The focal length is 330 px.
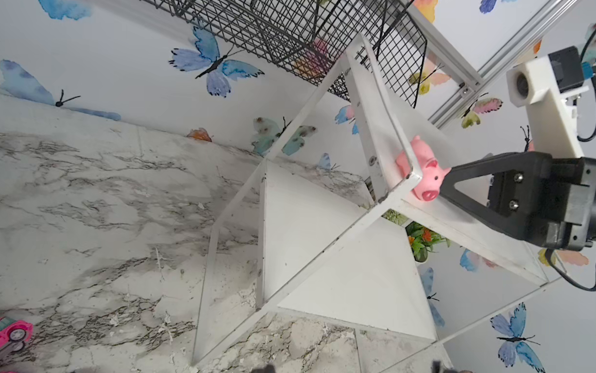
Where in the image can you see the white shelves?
[335,262]

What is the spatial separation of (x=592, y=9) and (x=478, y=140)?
0.321 m

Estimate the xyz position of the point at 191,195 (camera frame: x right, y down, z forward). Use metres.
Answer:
(-0.165, 0.015, 0.566)

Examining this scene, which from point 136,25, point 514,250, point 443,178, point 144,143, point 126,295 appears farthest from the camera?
point 144,143

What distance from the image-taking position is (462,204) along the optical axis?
230 mm

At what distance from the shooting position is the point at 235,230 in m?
0.573

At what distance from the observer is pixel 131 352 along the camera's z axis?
1.283 feet

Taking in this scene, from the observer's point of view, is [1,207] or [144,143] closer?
[1,207]

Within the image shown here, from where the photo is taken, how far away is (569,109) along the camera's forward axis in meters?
0.215

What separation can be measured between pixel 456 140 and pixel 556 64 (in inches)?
24.41

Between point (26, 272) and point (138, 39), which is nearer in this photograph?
point (26, 272)

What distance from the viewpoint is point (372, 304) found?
410mm

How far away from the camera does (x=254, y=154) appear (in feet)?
2.378

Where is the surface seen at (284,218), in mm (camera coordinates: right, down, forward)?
(-13, 38, 406)

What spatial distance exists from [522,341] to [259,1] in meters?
0.801

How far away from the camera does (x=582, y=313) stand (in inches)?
22.38

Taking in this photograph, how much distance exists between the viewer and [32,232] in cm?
41.2

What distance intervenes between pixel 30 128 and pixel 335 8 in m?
0.435
